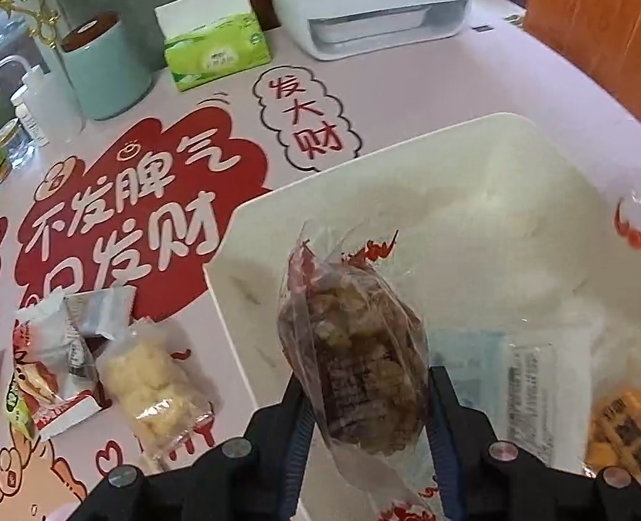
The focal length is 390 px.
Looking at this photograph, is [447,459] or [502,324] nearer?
[447,459]

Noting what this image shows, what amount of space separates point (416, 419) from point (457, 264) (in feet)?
0.68

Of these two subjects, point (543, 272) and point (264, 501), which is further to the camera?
point (543, 272)

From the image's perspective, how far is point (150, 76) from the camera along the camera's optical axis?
0.48 metres

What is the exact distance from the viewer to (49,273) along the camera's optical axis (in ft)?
1.10

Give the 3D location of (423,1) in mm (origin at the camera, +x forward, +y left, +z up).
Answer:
(389, -117, 325)

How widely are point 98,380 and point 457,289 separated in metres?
0.28

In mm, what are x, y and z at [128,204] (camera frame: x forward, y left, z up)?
(366, 202, 60)

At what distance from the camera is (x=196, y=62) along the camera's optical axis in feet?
1.41

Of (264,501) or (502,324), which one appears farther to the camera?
(502,324)

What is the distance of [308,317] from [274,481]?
1.55 inches

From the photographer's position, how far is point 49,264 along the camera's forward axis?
0.34 m

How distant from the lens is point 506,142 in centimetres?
25.8

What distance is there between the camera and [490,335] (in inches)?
7.89

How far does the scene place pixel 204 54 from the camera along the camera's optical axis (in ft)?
1.40

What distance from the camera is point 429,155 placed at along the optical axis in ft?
0.82

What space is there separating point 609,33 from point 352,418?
2020 mm

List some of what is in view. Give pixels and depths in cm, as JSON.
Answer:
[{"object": "dark nut cake packet", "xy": [354, 358], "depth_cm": 9.1}]
